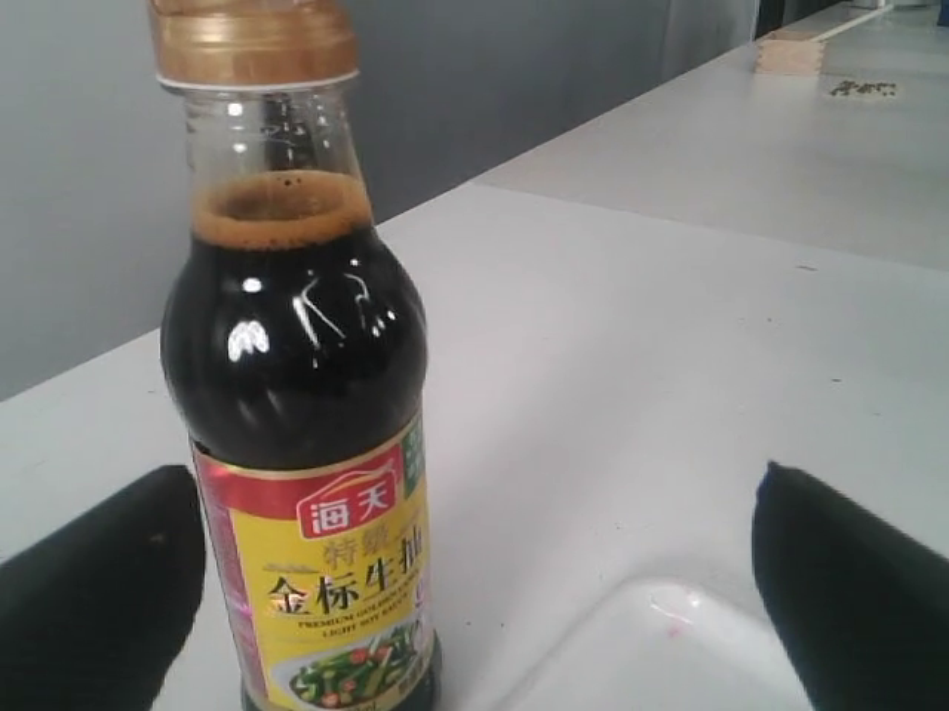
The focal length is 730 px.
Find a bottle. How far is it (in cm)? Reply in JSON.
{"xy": [298, 445], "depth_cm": 17.1}
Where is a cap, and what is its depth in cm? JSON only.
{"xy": [251, 42], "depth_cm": 13.7}
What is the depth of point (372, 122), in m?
1.095
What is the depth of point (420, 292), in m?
0.547
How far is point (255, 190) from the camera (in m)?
0.156
